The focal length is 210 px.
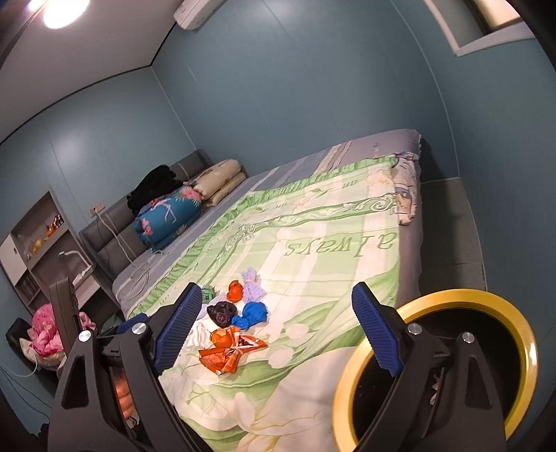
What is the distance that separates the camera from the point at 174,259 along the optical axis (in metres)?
1.248

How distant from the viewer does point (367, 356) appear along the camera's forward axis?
222mm

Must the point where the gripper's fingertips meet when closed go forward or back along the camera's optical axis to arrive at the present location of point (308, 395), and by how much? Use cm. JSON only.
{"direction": "forward", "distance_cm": 13.0}

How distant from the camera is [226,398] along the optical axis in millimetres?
300

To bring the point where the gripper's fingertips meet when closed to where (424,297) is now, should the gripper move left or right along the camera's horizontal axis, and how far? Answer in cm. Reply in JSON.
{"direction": "right", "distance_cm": 20.4}

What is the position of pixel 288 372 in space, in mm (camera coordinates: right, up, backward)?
(19, -260, -313)

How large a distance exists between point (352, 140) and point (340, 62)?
628 millimetres

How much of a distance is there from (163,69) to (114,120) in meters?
0.949

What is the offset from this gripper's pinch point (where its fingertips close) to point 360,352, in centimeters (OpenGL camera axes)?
(10.7, -12.8, -9.9)

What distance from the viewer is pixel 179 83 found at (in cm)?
201.1

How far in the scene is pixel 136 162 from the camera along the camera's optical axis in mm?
2005

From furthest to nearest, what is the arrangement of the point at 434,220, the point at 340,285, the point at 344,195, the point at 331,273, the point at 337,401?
1. the point at 434,220
2. the point at 344,195
3. the point at 331,273
4. the point at 340,285
5. the point at 337,401

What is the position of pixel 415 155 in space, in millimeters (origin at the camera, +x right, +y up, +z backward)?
(625, 321, -788)

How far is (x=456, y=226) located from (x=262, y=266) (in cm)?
107.4

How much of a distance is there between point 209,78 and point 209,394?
2.488 m

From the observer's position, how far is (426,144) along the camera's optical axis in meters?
1.195

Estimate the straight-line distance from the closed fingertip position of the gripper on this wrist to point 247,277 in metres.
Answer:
0.488

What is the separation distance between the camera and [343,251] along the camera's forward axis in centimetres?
52.6

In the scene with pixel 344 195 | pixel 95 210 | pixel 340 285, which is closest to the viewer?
pixel 340 285

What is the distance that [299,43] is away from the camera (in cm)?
119.5

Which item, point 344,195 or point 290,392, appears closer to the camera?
point 290,392

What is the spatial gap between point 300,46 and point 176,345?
1.845 metres

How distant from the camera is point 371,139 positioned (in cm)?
128.8

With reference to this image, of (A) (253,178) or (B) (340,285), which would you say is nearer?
(B) (340,285)

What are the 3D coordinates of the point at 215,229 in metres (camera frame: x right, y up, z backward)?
(-0.382, -0.025, -1.279)

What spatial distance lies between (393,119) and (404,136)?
0.842ft
